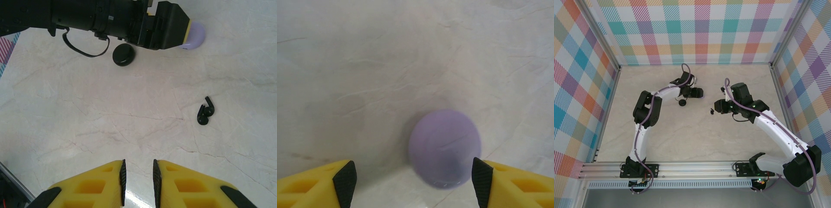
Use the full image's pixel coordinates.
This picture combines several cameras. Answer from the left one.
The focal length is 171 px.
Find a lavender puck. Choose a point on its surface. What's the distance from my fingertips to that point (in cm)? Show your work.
Where the fingertips would meet: pixel (139, 168), depth ≈ 9.3 cm
Lavender puck: pixel (195, 34), depth ≈ 29.0 cm
Forward = object depth - fingertip depth = 29.0 - 9.3 = 19.7 cm
Right of the fingertips ≈ 10.0 cm
Down from the fingertips ≈ -15.4 cm
Straight-line distance = √(forward² + right² + down²) = √(19.7² + 10.0² + (-15.4)²) = 26.9 cm
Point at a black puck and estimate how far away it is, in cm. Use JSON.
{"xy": [124, 55], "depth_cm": 34.4}
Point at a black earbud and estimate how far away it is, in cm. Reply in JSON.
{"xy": [205, 111], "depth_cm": 26.5}
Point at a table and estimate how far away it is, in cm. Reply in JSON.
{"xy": [86, 121], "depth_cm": 37.2}
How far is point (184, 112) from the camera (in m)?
0.286
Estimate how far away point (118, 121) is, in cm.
33.7
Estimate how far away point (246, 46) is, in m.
0.267
